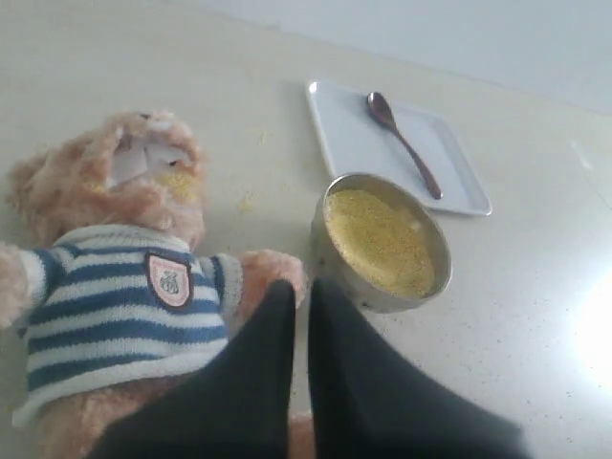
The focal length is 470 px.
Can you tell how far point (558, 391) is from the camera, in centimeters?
50.0 cm
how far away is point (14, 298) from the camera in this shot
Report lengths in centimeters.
23.3 cm
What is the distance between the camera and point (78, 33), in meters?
0.511 m
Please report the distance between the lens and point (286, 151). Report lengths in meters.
0.548 m
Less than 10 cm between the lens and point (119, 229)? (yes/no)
No
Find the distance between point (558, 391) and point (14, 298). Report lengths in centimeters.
51.1 cm
